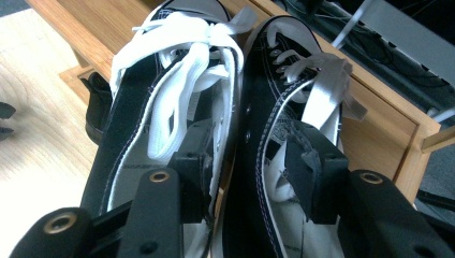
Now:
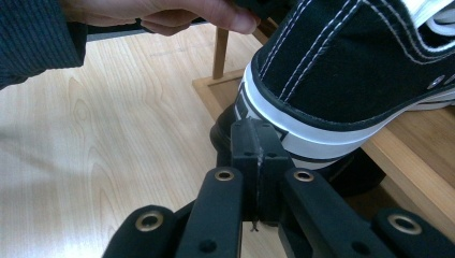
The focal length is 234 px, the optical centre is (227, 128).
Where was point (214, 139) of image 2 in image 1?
[89, 134]
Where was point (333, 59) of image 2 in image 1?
moved
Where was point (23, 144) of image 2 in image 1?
out of view
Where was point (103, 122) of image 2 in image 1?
out of view
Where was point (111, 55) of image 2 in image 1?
out of view
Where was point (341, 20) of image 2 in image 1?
moved
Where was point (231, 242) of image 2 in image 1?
on the gripper
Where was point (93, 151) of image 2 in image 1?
out of view
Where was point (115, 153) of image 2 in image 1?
out of view
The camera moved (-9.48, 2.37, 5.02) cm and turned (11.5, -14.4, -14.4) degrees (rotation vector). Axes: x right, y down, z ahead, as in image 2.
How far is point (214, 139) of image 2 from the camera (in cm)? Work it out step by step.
Same point in image 1: (89, 134)
Lens distortion: small
Corrected for the turn = (89, 134) rotated by (-11.5, 14.4, 14.4) degrees = (155, 154)
Disparity in x = 155 - 214 = -59 px
Pixels from centre = 155 - 227 = -72 px
Depth = (focal length * move right - pixels from centre * move ahead) / disparity = (234 * (-9.48) - (-72) * 5.02) / (-59) = (-2218.32 - (-361.44)) / (-59) = -1856.88 / (-59) = 31.5 cm
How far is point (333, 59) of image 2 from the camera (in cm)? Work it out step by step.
Same point in image 1: it moved, so can't triangulate
Estimated depth: about 11.2 cm
